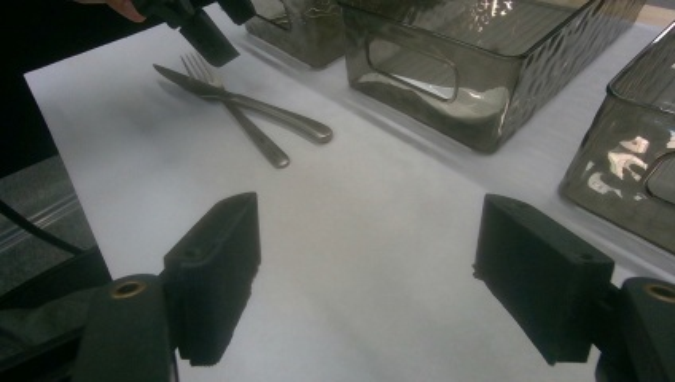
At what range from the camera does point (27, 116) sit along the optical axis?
1.084 metres

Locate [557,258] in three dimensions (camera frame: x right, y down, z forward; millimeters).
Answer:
(46, 14, 72)

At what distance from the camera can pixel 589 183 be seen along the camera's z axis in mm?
197

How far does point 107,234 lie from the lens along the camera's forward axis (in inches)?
9.49

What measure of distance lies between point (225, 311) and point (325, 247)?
14.1 cm

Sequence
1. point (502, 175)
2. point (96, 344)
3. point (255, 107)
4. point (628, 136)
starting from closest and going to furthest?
point (96, 344) < point (628, 136) < point (502, 175) < point (255, 107)

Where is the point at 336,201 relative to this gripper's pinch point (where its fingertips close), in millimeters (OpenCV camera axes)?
(-9, 1, 125)

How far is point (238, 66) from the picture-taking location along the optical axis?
0.374 m

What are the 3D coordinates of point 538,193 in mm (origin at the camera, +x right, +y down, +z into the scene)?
(131, 2, 223)

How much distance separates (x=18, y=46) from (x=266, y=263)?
1.202 m

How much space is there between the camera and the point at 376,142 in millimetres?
272

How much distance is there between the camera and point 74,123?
337mm

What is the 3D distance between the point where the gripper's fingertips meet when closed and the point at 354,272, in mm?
98

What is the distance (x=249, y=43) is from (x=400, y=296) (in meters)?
0.346

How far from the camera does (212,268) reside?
6.7cm

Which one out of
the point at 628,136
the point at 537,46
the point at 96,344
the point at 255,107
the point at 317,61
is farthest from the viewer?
the point at 317,61

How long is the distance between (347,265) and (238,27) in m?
0.366

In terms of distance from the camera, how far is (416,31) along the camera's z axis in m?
0.226

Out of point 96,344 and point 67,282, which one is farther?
point 67,282

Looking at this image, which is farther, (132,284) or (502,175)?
(502,175)

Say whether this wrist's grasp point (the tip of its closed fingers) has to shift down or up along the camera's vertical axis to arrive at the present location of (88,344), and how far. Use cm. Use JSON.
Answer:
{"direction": "down", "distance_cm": 1.7}

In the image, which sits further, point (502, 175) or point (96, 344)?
point (502, 175)

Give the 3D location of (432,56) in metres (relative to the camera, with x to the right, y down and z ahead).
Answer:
(0.063, -0.089, 0.229)

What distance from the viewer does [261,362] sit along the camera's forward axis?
175 millimetres

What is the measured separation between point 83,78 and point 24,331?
28.0cm

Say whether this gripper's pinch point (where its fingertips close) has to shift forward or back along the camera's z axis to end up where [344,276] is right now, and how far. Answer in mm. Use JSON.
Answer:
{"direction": "forward", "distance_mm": 88}

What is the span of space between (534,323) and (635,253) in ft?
0.525
